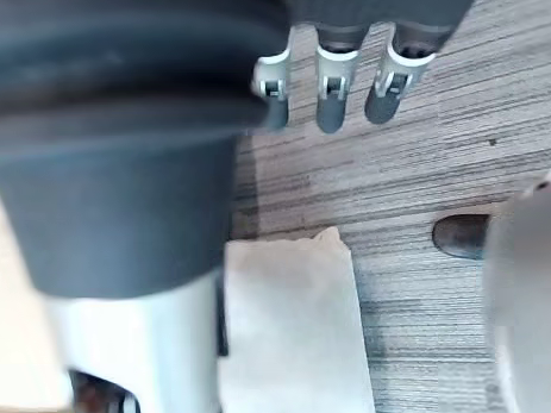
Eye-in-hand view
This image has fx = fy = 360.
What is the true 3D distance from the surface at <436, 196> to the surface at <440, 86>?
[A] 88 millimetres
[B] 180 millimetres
[B] 180 millimetres

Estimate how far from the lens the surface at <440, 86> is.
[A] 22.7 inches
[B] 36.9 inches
[A] 22.7 inches

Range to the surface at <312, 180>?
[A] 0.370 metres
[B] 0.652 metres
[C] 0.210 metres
[B] 0.652 metres

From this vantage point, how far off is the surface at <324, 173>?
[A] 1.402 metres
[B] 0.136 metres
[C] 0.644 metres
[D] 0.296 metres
[C] 0.644 metres

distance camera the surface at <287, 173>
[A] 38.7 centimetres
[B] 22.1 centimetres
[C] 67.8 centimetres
[C] 67.8 centimetres

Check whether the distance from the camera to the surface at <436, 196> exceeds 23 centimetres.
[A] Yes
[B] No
[A] Yes

